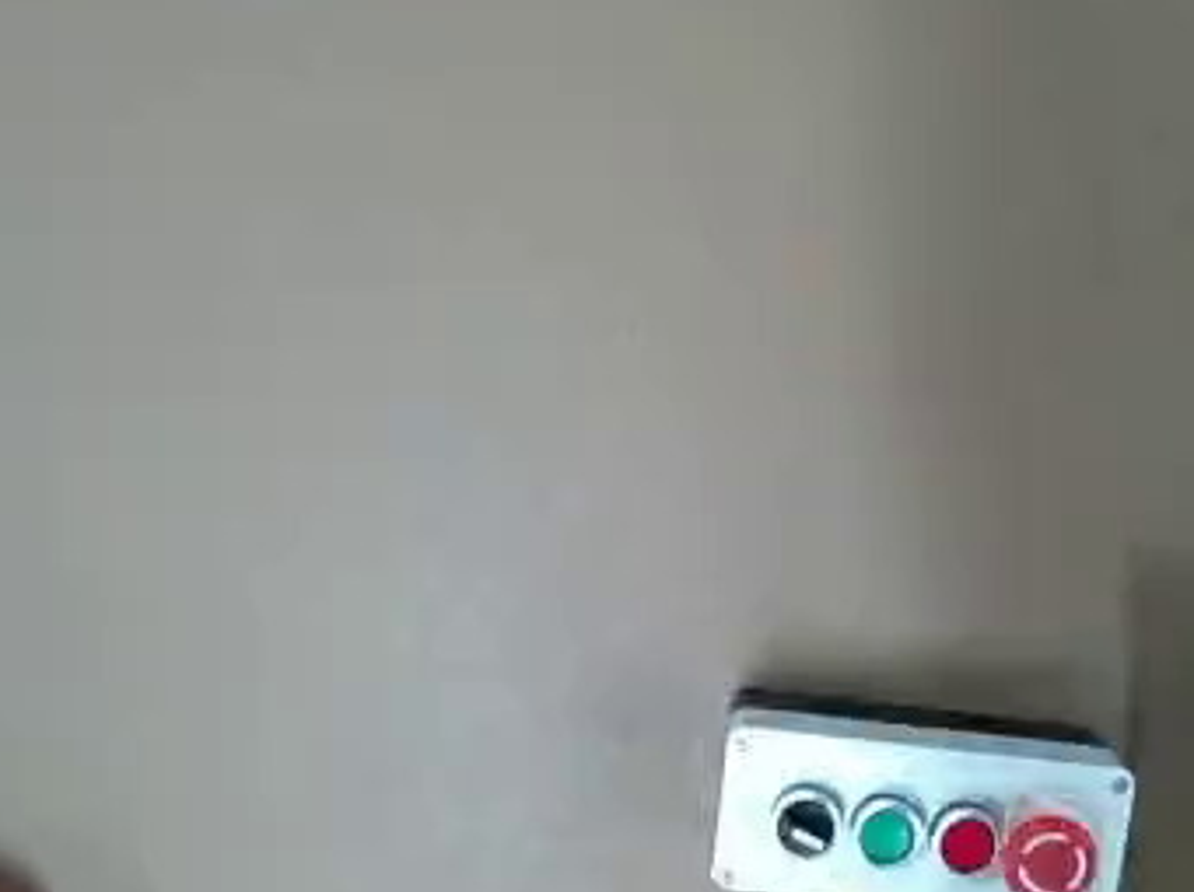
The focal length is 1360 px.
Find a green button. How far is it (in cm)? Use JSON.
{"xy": [887, 834], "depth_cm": 55.5}
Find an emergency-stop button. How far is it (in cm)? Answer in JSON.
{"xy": [1048, 858], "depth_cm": 54.8}
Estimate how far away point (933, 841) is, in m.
0.556
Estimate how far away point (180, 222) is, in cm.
58.1
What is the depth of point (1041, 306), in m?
0.596
